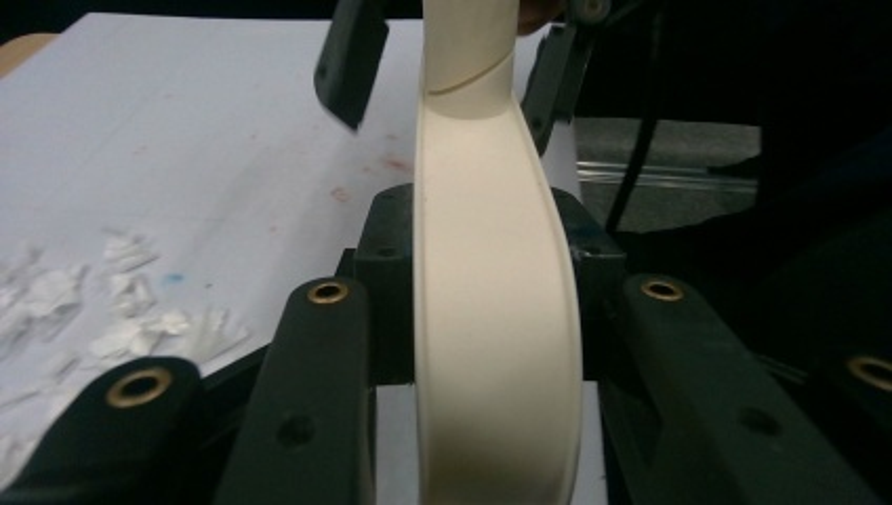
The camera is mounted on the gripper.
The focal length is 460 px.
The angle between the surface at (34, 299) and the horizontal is 1 degree.
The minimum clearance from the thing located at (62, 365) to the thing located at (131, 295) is 25 millimeters.
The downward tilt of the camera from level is 50 degrees.
